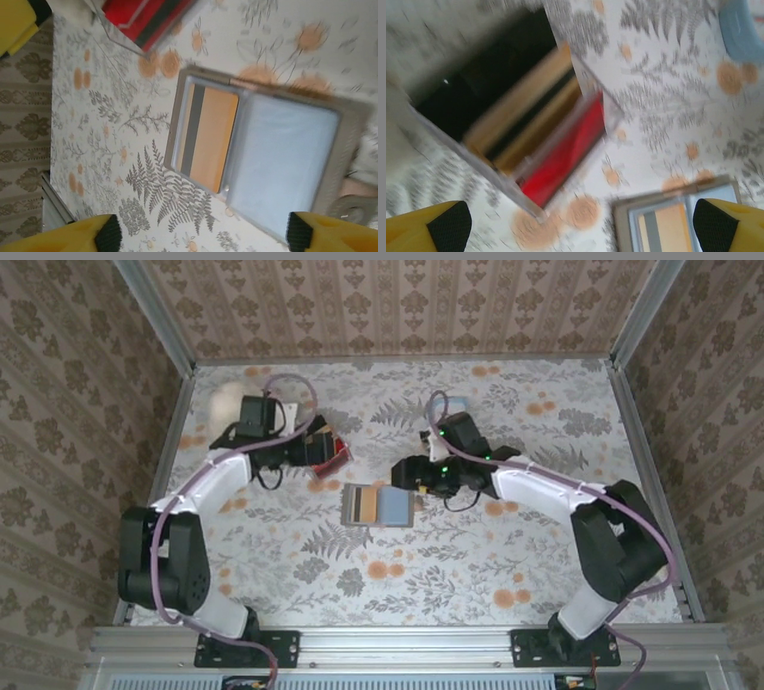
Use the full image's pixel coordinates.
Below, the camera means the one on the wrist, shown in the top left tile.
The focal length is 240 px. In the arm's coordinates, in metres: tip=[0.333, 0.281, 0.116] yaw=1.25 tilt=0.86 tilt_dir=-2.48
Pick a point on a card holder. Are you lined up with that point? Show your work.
Card holder: pixel (347, 157)
Where the gripper would land if it went straight down: (299, 183)
Offset right in the picture ≈ 0.027 m
Offset up in the picture ≈ 0.018 m
Picture right, in the arm's axes = (cos(yaw), sin(yaw)) = (cos(1.25), sin(1.25)) = (0.315, 0.949)
Picture up, in the arm's axes = (-sin(yaw), cos(yaw)) = (-0.949, 0.315)
Move = offset right * picture right + offset up * picture up = 0.027 * (0.315, 0.949) + 0.018 * (-0.949, 0.315) = (-0.009, 0.031) m
Goal = tip + move = (0.333, 0.281) + (-0.009, 0.031) = (0.324, 0.312) m
Distance to move = sqrt((-0.009)^2 + 0.031^2) = 0.032 m
Lined up (within 0.02 m)? 0.032 >= 0.02, so no
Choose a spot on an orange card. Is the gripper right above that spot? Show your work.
Orange card: pixel (215, 138)
Where the gripper would land if it went straight down: (299, 183)
Offset right in the picture ≈ -0.070 m
Offset up in the picture ≈ 0.029 m
Picture right, in the arm's axes = (cos(yaw), sin(yaw)) = (cos(1.25), sin(1.25)) = (0.315, 0.949)
Picture up, in the arm's axes = (-sin(yaw), cos(yaw)) = (-0.949, 0.315)
Move = offset right * picture right + offset up * picture up = -0.070 * (0.315, 0.949) + 0.029 * (-0.949, 0.315) = (-0.050, -0.057) m
Goal = tip + move = (0.333, 0.281) + (-0.050, -0.057) = (0.283, 0.224) m
Distance to move = sqrt((-0.050)^2 + (-0.057)^2) = 0.076 m
Lined up (within 0.02 m)? 0.076 >= 0.02, so no
